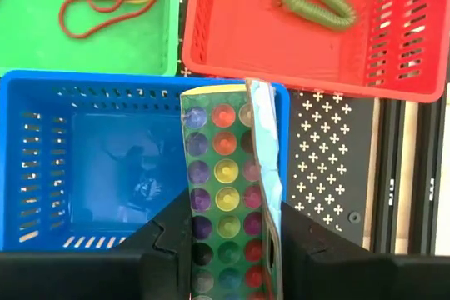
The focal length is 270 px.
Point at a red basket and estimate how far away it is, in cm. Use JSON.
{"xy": [249, 40], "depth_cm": 20.3}
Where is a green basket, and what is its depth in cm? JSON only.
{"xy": [4, 37], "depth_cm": 19.1}
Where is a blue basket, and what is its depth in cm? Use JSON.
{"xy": [93, 174], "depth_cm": 19.5}
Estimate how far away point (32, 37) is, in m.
0.19
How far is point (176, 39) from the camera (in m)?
0.15
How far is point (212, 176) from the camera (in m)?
0.09
